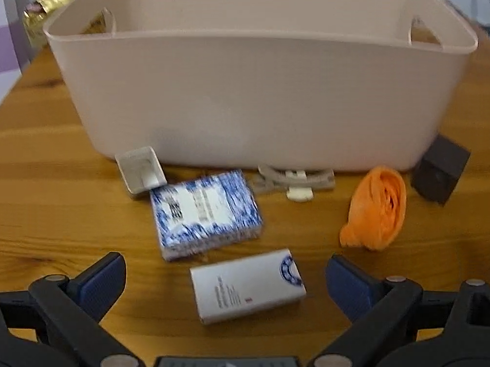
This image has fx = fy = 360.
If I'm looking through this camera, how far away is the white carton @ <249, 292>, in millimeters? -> 192 mm.
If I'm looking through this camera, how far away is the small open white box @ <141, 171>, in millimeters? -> 217 mm.
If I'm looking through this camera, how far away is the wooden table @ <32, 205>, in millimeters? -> 258 mm.
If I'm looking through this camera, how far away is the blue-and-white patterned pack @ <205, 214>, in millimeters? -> 220 mm.
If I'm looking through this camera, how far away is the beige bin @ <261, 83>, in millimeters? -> 202 mm.
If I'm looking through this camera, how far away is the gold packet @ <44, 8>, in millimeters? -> 429 mm.
